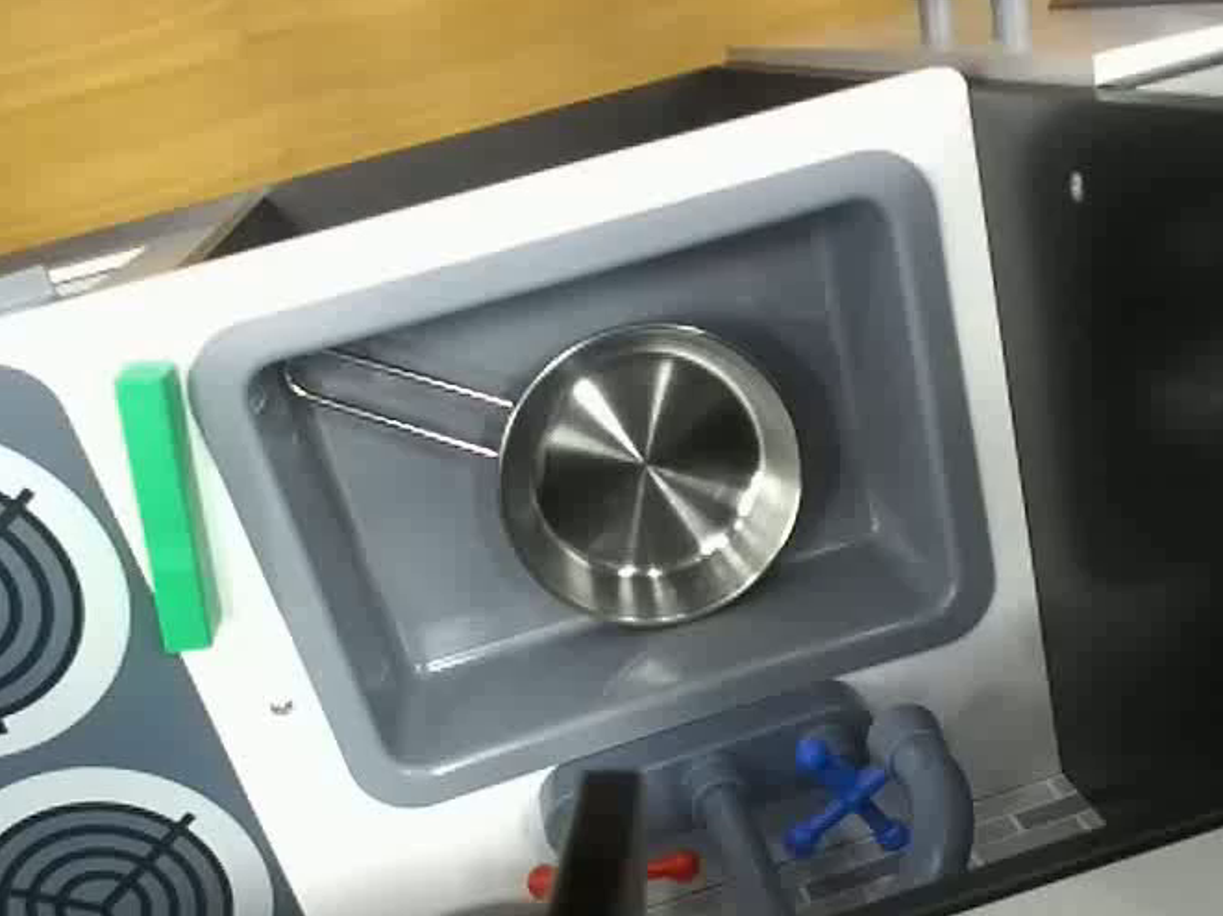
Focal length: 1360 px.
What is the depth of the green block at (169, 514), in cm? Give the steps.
Actual span ≈ 9.5 cm
Opposite edges: (144, 363), (192, 649)
Apparent span = √((192 − 144)² + (649 − 363)²) = 290 px
Distance from the camera = focal length × actual span ÷ apparent span = 1360 × 9.5 ÷ 290 = 44.6 cm
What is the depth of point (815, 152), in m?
0.447
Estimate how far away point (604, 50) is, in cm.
88.7
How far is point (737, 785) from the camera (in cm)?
47.8
